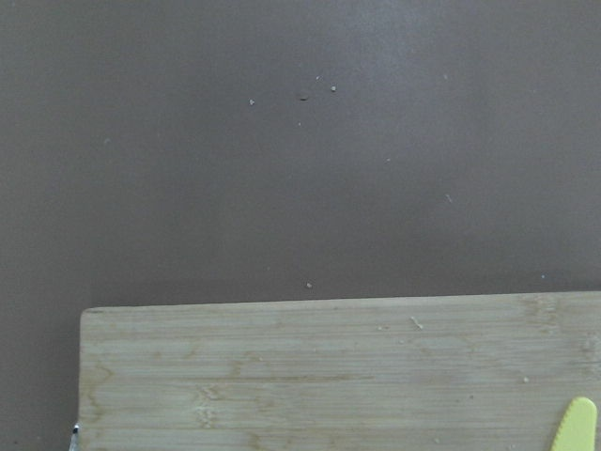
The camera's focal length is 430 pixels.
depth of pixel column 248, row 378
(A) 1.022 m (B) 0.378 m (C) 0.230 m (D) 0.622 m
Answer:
C
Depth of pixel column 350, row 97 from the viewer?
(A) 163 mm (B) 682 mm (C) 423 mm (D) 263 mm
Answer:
D
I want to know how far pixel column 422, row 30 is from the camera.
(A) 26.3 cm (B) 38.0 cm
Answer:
A
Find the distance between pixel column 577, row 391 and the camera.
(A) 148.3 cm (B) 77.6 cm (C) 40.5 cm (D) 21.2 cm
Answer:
D
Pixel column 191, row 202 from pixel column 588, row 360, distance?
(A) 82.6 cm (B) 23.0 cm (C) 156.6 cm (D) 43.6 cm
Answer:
B
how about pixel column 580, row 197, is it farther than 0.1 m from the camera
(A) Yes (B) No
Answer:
A
